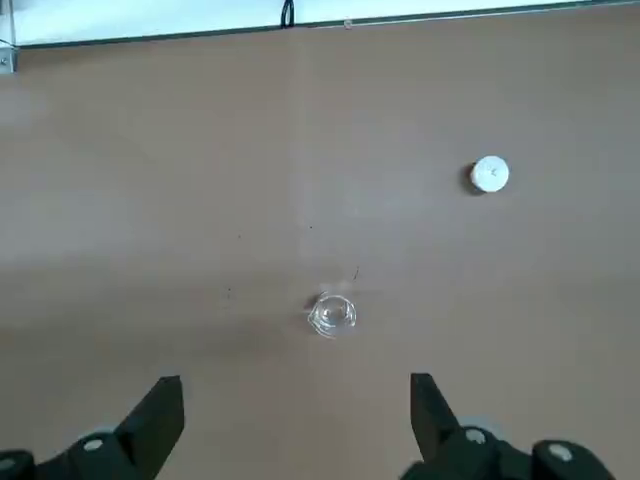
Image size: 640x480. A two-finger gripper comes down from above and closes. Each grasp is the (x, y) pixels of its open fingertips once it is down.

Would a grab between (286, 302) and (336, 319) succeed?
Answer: No

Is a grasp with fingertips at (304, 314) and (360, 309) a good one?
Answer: Yes

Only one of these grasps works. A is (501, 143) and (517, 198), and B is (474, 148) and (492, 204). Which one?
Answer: B

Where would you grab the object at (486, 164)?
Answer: [[476, 154], [493, 198]]

